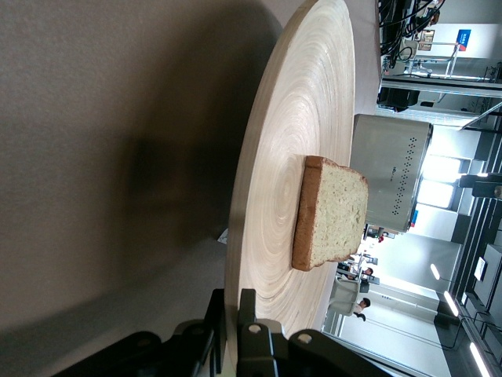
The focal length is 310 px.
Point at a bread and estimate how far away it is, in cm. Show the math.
Location: (329, 212)
Edges: (324, 263), (338, 165)
Size in pixels = sqrt((338 - 324)**2 + (263 - 165)**2) = 99 px
True size ~ 9.3 cm
Depth = focal length * true size / size in pixels = 310 * 9.3 / 99 = 29.1 cm
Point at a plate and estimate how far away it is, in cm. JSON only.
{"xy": [291, 157], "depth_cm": 24.1}
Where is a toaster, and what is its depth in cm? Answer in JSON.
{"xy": [389, 181], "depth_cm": 65.4}
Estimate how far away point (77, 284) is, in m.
0.130
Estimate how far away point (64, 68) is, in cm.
10.5
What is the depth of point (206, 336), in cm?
11.5
